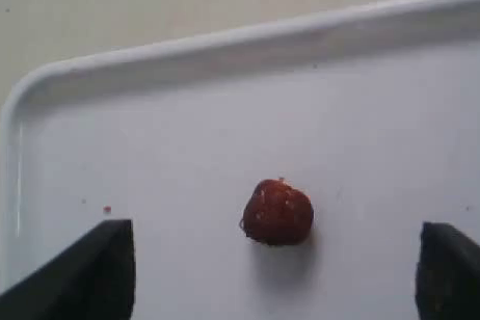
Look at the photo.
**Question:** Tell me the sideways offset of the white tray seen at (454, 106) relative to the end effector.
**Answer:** right 66mm

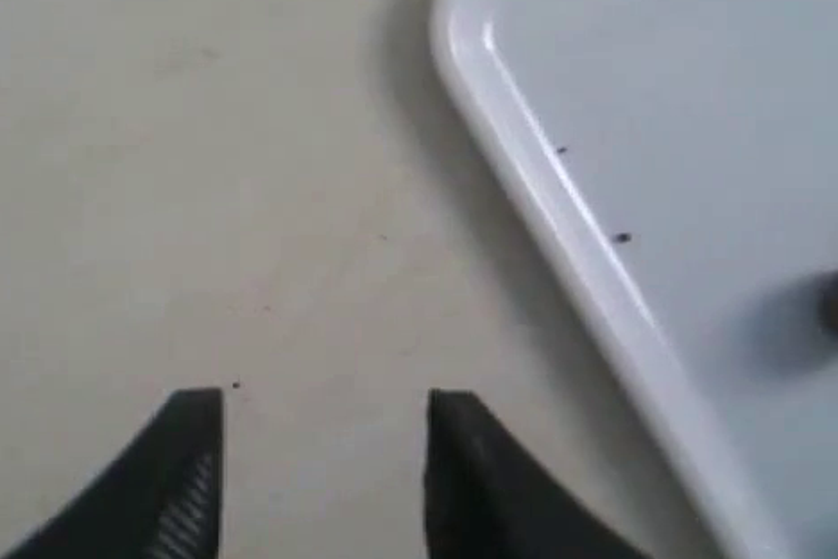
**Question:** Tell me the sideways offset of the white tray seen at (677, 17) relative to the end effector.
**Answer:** right 99mm

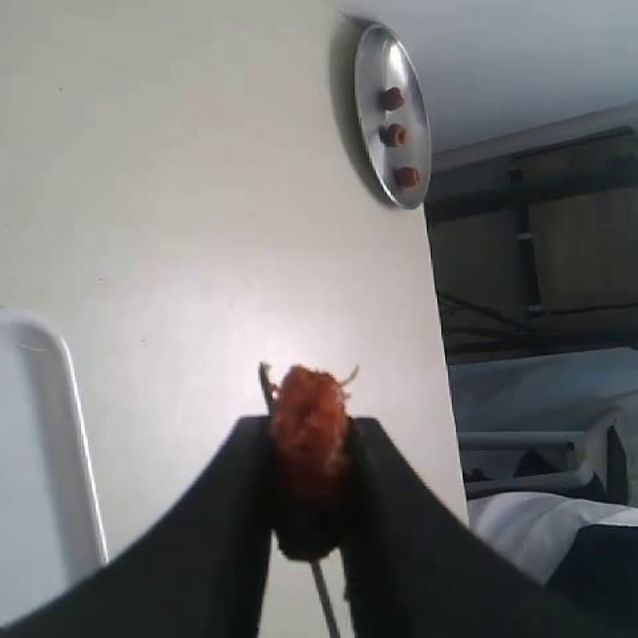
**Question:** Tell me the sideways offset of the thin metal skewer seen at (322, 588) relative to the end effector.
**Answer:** right 11mm

